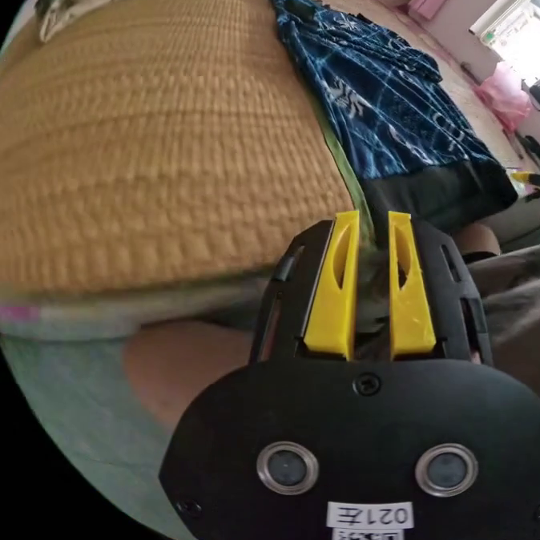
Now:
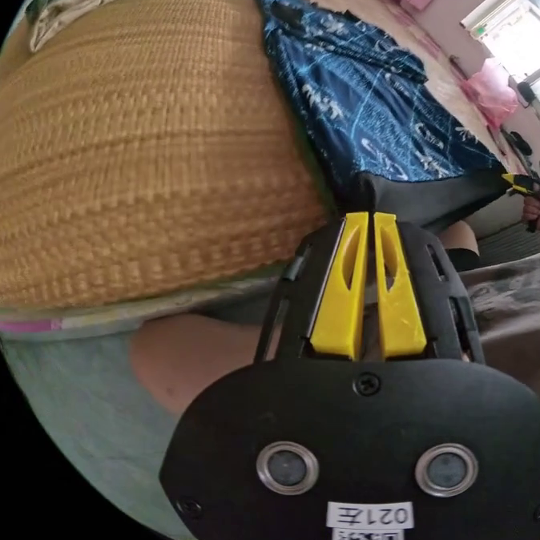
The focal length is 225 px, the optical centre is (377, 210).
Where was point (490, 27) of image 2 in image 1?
[498, 33]
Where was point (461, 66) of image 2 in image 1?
[472, 73]
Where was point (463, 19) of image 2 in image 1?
[471, 26]
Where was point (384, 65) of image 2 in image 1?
[397, 62]
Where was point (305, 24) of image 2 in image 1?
[318, 20]
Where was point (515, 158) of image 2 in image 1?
[532, 162]
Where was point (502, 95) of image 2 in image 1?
[516, 99]
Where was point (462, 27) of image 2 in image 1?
[471, 34]
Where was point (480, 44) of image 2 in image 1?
[490, 50]
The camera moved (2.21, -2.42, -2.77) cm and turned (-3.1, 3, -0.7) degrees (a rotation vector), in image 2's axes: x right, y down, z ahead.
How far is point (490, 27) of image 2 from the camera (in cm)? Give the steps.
In image 1: (498, 33)
Lens distortion: too large to triangulate
Estimated depth ~ 142.2 cm
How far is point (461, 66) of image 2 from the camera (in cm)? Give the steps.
In image 1: (472, 73)
Lens distortion: too large to triangulate
Estimated depth ~ 157.5 cm
